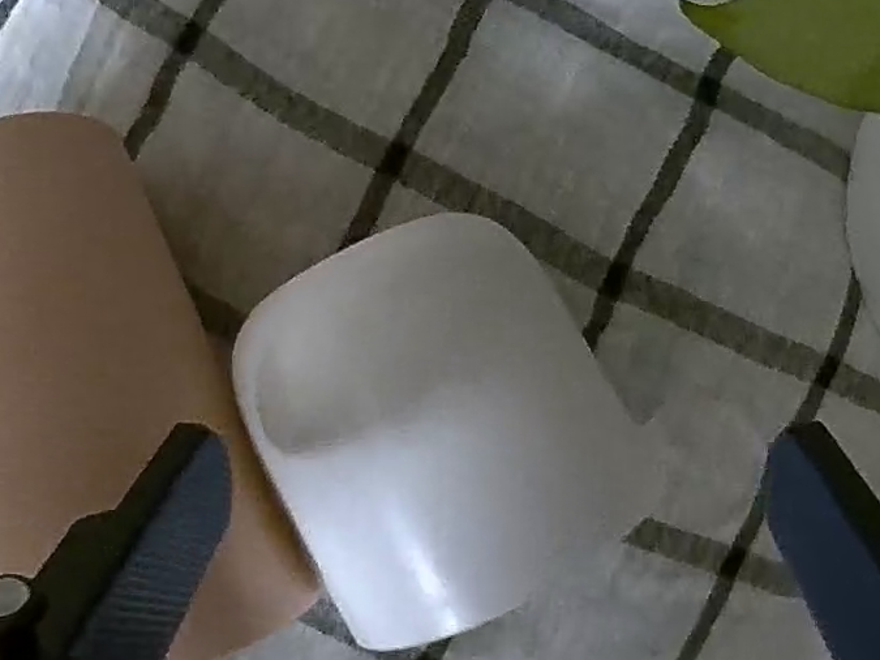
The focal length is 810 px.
Is it wrong to say that the pink cup near (39, 338) sits right of the white cup near (432, 431) from the camera's point of view? Answer: yes
If this image were mirrored left-to-right, would the pink cup near (39, 338) then be to the right or left of the white cup near (432, 431)? Answer: right
